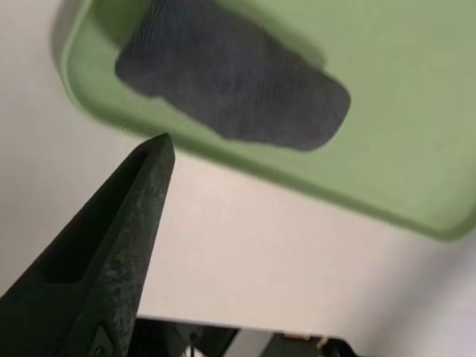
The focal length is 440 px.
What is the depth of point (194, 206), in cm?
30.1
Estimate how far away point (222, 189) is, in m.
0.304
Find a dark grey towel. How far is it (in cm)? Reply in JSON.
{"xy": [201, 60], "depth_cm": 20.4}
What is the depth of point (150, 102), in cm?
25.1
